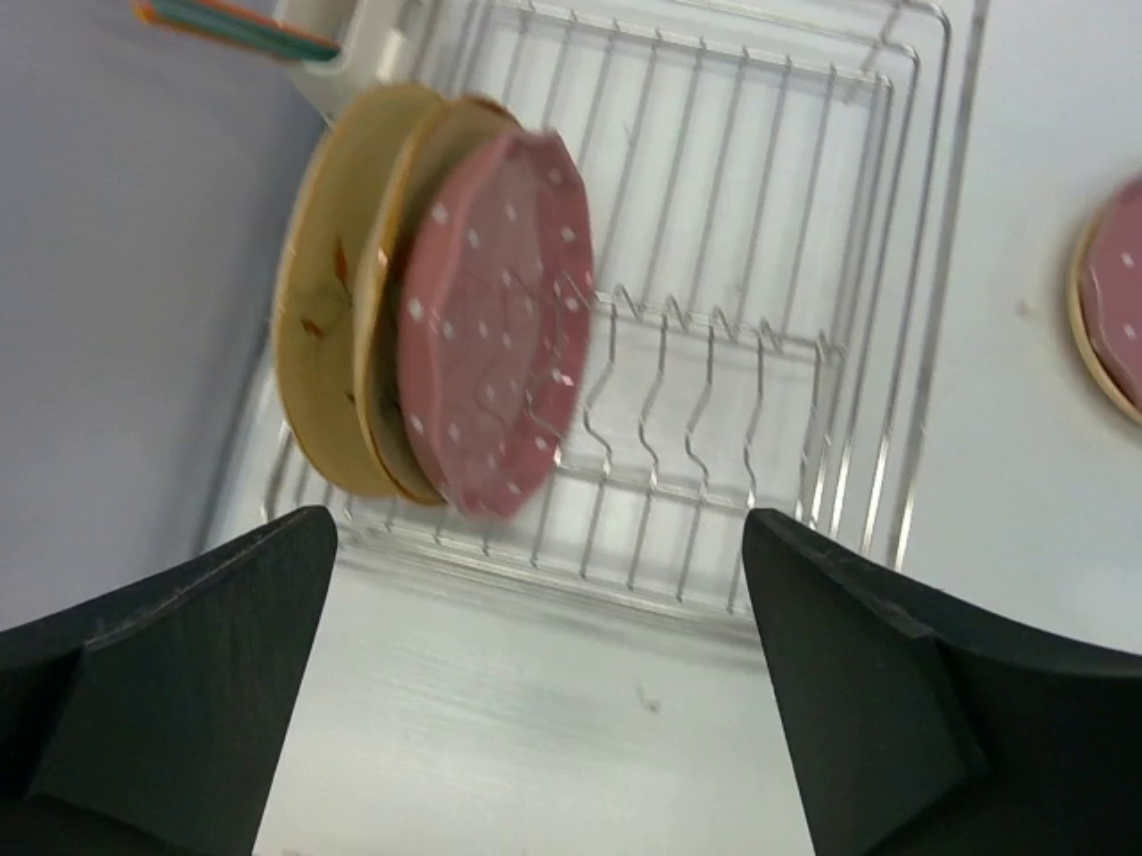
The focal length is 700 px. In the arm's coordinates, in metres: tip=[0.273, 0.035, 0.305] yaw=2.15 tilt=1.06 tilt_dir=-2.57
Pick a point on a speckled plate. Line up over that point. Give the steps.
Speckled plate: pixel (466, 337)
Where the gripper would land: (551, 549)
Error right in the image ~ -0.034 m
Error up in the image ~ 0.083 m
Image right, in the arm's axes = (cos(yaw), sin(yaw)) = (cos(2.15), sin(2.15)) = (-0.547, 0.837)
Image up, in the arm's axes = (-sin(yaw), cos(yaw)) = (-0.837, -0.547)
Move = error right * image right + error up * image up = -0.034 * (-0.547, 0.837) + 0.083 * (-0.837, -0.547) = (-0.051, -0.074) m
New position = tip + move = (0.273, 0.035) + (-0.051, -0.074) = (0.222, -0.039) m
Distance to move = sqrt((-0.051)**2 + (-0.074)**2) = 0.090 m
Already lined up (within 0.02 m)? 0.090 >= 0.02, so no
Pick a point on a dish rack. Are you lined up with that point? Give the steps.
Dish rack: pixel (768, 150)
Where the gripper would land: (551, 549)
Error right in the image ~ 0.148 m
Error up in the image ~ 0.269 m
Image right, in the arm's axes = (cos(yaw), sin(yaw)) = (cos(2.15), sin(2.15)) = (-0.547, 0.837)
Image up, in the arm's axes = (-sin(yaw), cos(yaw)) = (-0.837, -0.547)
Move = error right * image right + error up * image up = 0.148 * (-0.547, 0.837) + 0.269 * (-0.837, -0.547) = (-0.306, -0.023) m
New position = tip + move = (0.273, 0.035) + (-0.306, -0.023) = (-0.033, 0.012) m
Distance to move = sqrt((-0.306)**2 + (-0.023)**2) = 0.307 m
Lined up (within 0.02 m)? 0.307 >= 0.02, so no
